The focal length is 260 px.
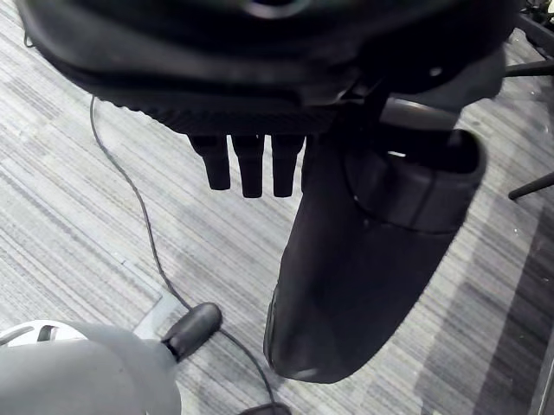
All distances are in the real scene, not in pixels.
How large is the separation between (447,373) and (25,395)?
2.416 ft

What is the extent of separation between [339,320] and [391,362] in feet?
2.032

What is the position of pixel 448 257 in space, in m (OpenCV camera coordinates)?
(0.427, 0.106, 0.702)

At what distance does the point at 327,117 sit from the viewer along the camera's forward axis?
0.061 metres

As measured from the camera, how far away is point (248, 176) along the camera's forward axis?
0.154m

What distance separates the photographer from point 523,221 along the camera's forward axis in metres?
0.781

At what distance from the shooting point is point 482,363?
63.1 cm

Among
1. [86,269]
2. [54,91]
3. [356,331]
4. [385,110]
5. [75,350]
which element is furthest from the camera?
[54,91]

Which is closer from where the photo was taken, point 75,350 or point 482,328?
point 75,350

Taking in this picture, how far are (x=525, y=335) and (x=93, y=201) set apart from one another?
1130 millimetres

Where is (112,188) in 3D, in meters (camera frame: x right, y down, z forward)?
(-0.430, -0.072, 0.637)

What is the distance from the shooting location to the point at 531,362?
2.151 feet

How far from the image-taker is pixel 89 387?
0.602ft

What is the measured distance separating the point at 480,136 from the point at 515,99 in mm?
267

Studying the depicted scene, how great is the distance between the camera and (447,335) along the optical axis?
2.081 ft

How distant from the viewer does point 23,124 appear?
2.134 feet

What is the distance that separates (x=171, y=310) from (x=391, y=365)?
50.2cm

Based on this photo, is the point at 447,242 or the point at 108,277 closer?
the point at 447,242

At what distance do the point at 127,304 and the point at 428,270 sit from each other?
0.652 metres

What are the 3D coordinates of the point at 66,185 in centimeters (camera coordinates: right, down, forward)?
(-52.9, -7.6, 62.1)

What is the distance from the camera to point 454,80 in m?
0.046

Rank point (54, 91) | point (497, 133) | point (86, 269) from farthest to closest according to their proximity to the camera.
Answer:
point (497, 133), point (54, 91), point (86, 269)
